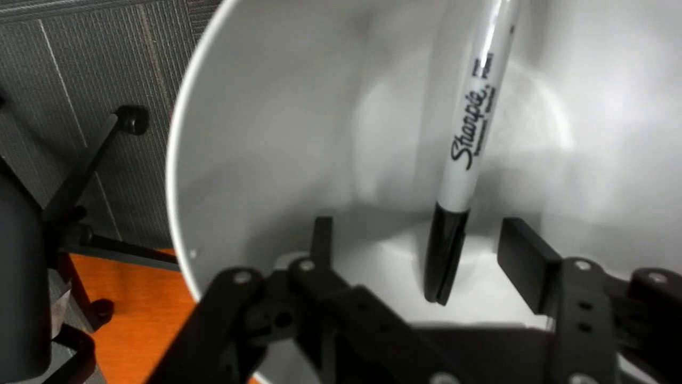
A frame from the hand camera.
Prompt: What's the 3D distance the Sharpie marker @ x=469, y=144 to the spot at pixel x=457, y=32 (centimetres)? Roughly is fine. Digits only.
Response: 4

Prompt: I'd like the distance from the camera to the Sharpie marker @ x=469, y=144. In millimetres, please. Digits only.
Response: 138

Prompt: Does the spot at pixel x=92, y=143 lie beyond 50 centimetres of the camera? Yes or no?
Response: Yes.

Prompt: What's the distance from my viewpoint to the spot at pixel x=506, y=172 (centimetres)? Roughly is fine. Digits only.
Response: 17

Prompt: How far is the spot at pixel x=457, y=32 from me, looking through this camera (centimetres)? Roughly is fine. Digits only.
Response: 15

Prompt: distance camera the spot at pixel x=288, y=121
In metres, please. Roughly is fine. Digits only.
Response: 0.14

